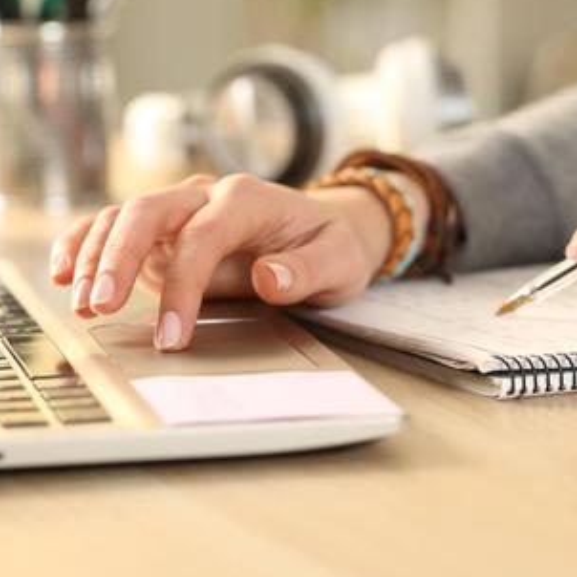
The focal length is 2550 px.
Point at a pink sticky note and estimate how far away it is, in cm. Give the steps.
Position in the image: (262, 396)
Edge pixels: (142, 396), (390, 400)
Span in the image = √((390 − 142)² + (400 − 396)²) = 248 px
Actual span ≈ 7.7 cm
Distance from the camera = focal length × actual span / span in the image = 2550 × 7.7 / 248 = 79.2 cm
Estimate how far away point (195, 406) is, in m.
0.78
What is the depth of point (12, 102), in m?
1.27
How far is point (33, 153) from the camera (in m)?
1.28
